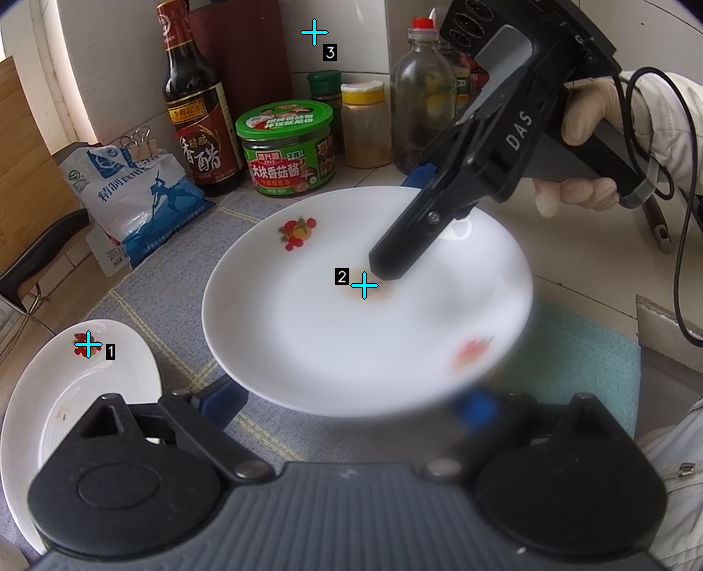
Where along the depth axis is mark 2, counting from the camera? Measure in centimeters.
~19.7 cm
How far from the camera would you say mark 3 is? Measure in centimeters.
~31.0 cm
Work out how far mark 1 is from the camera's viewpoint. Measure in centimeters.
~19.4 cm
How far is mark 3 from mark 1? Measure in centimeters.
~41.6 cm
